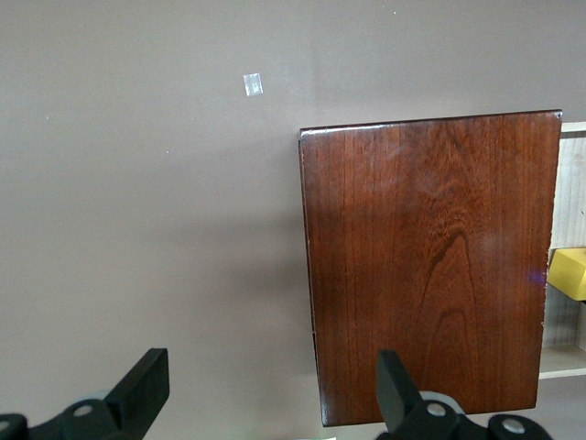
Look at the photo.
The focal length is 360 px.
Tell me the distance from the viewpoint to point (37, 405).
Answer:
644 mm.
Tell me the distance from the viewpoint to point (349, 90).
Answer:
531 mm.
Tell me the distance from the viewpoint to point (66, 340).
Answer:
616 mm.
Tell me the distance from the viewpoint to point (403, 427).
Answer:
98 mm.
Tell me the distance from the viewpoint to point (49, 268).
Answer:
587 mm.
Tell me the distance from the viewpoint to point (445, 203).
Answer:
359 mm.
